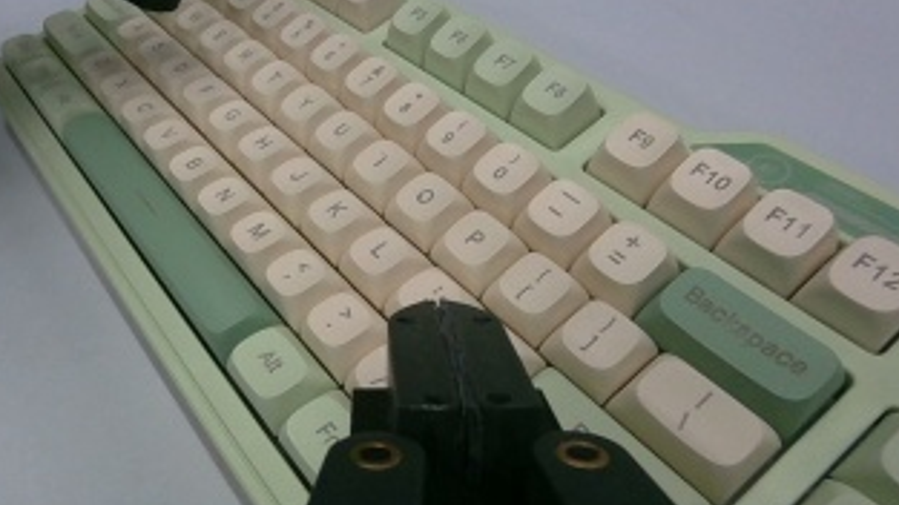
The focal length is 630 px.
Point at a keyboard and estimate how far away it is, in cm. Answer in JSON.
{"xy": [323, 159], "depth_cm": 18.0}
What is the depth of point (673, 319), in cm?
12.7
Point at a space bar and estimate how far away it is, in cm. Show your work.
Position in the image: (216, 299)
Edge pixels: (139, 246), (187, 210)
Apparent span = √((187 - 139)² + (246 - 210)²) = 60 px
True span ≈ 1.6 cm
Distance from the camera = focal length × true span / apparent span = 630 × 1.6 / 60 = 16.8 cm
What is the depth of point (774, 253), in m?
0.13
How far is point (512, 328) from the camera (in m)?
0.14
